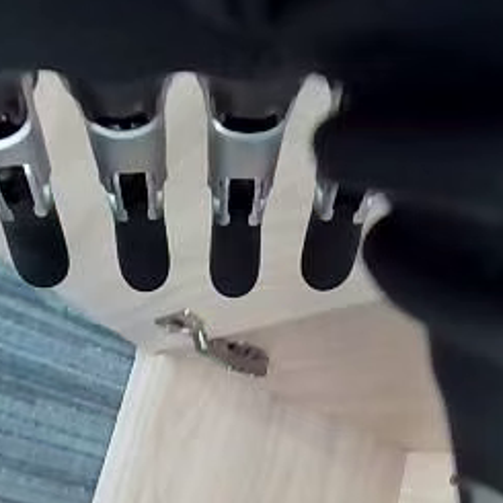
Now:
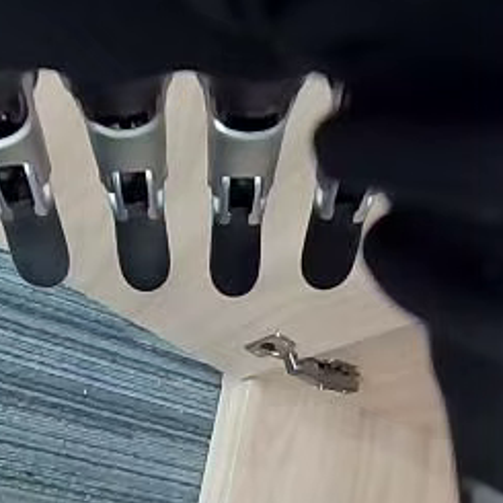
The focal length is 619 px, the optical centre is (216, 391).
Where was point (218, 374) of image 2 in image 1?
[131, 346]
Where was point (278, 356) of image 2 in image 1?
[187, 333]
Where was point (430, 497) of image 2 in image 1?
[333, 484]
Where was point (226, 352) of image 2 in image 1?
[139, 324]
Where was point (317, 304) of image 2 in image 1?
hidden
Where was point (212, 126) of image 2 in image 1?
on the gripper
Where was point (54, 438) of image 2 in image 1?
out of view
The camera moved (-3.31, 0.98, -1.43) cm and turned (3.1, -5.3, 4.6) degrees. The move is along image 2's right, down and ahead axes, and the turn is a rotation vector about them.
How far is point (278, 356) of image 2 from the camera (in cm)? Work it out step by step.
Same point in image 1: (187, 333)
Lens distortion: small
Without the rotation = (187, 333) rotated by (-3.1, 5.3, -4.6) degrees = (241, 367)
Parallax in x = 241 − 278 = -37 px
Pixels from centre = 241 − 216 = 25 px
Depth = (focal length × move right − pixels from centre × move ahead) / parallax = (619 × (-3.31) − 25 × (-1.43)) / (-37) = (-2048.89 − (-35.75)) / (-37) = -2013.14 / (-37) = 54.4 cm
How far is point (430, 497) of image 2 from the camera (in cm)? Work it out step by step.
Same point in image 1: (333, 484)
Lens distortion: small
Without the rotation = (333, 484) rotated by (-3.1, 5.3, -4.6) degrees = (404, 509)
Parallax in x = 404 − 430 = -26 px
Pixels from centre = 404 − 216 = 188 px
Depth = (focal length × move right − pixels from centre × move ahead) / parallax = (619 × (-3.31) − 188 × (-1.43)) / (-26) = (-2048.89 − (-268.84)) / (-26) = -1780.05 / (-26) = 68.5 cm
